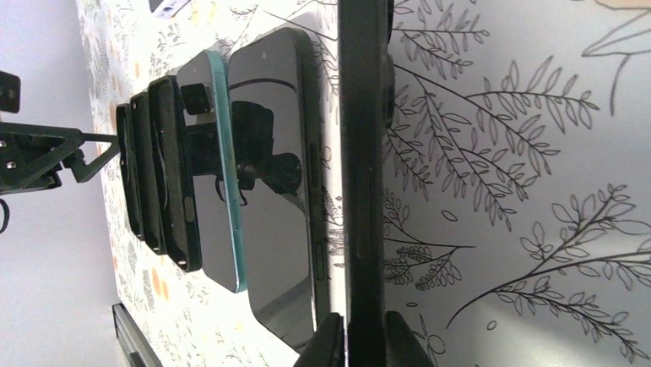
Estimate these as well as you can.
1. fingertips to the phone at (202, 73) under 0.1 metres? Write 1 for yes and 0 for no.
0
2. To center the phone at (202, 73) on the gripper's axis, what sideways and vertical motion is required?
left: 0.099 metres; up: 0.051 metres
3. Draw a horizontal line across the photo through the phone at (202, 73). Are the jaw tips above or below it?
below
